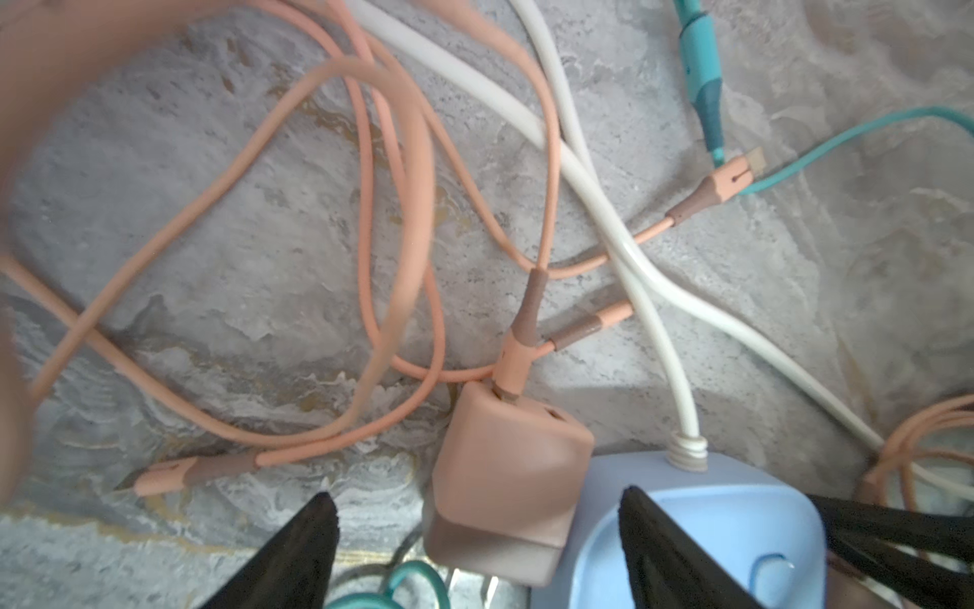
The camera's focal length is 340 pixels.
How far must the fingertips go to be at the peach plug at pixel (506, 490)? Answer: Approximately 10mm
